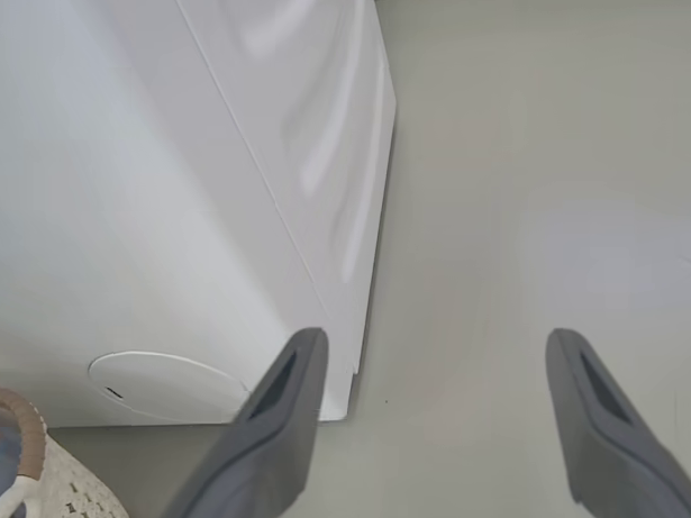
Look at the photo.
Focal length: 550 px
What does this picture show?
It shows your open grey gripper above a smooth floor, beside a white appliance-like cabinet and the edge of a cream woven container.

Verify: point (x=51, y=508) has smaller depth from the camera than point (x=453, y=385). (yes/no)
yes

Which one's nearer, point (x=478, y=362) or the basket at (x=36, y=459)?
the basket at (x=36, y=459)

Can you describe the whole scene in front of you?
A white appliance-like cabinet with molded side panels and a round cover near its base stands on a plain grey-green floor. Part of a cream woven container with a brown wrapped section shows at the lower left. Your two grey gripper fingers reach in from the bottom, open and with nothing between them.

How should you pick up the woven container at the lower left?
Grip it by its rim or handle.

